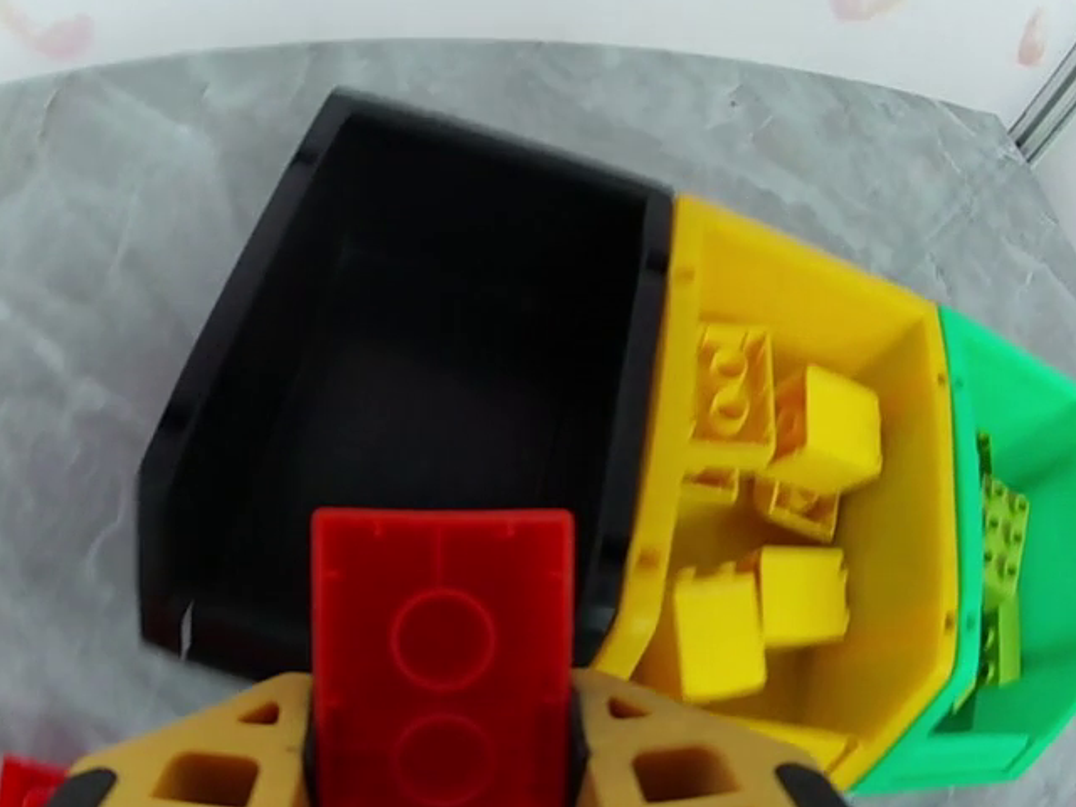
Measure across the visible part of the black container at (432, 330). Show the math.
Physical span ~ 11.9 cm
Edges: (190, 355), (639, 478)
Apparent span = sqrt((639 - 190)**2 + (478 - 355)**2) = 466 px
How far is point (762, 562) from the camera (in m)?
0.212
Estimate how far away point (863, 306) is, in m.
0.225
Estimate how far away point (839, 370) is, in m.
0.257
